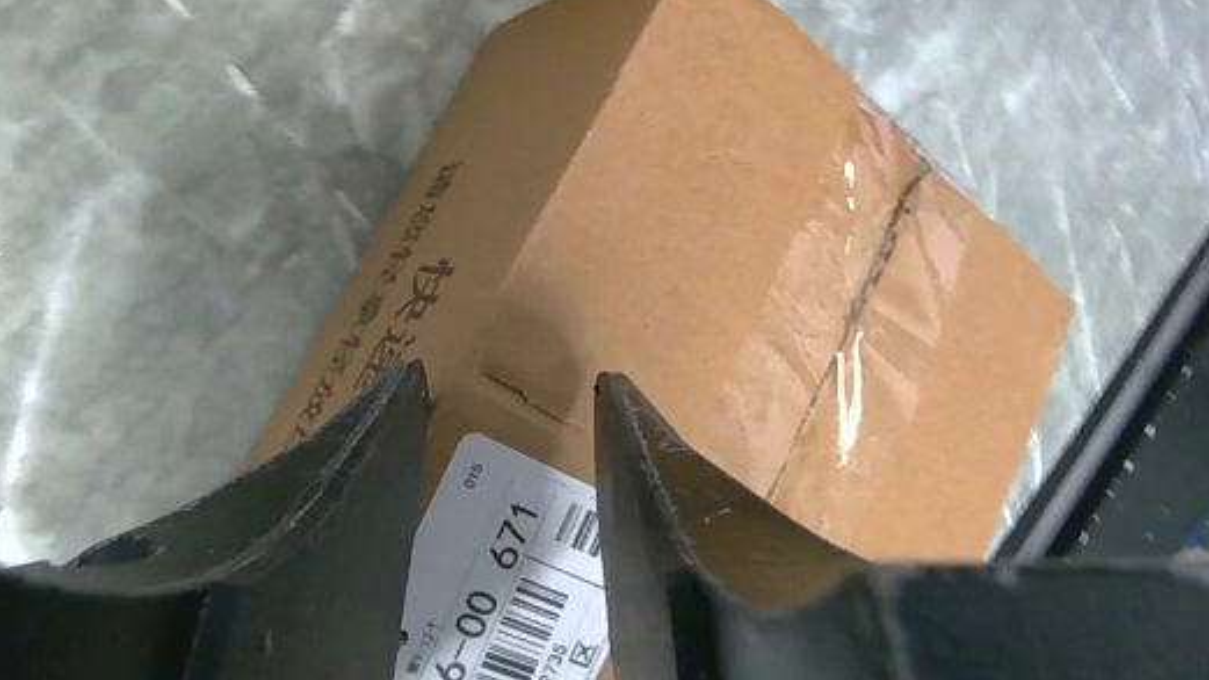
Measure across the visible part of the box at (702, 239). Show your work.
True size ≈ 16.9 cm
Opposite edges: (406, 188), (1069, 304)
Apparent size = √((1069 − 406)² + (304 − 188)²) = 673 px
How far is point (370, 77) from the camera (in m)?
0.243
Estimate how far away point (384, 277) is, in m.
0.213
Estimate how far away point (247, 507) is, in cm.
8.8
